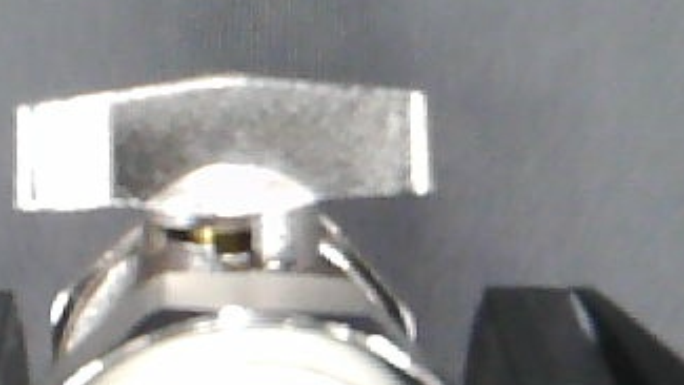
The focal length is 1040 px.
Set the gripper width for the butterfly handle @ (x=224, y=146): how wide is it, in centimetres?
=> 1.5
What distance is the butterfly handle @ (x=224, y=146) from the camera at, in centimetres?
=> 10.9
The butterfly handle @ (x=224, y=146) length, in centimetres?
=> 4.8
